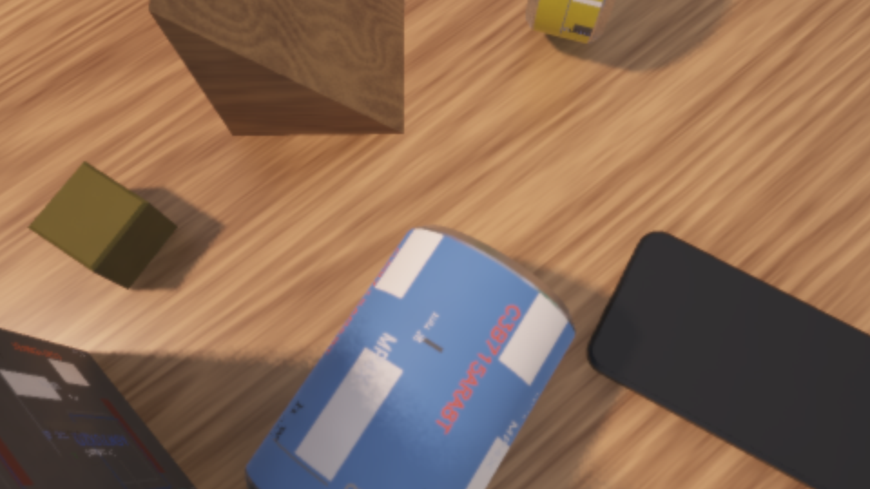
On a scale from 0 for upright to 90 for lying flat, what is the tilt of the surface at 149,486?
0 deg
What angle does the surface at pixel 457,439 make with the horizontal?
32 deg
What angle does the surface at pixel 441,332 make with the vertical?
86 deg
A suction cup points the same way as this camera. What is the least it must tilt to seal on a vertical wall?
73 deg
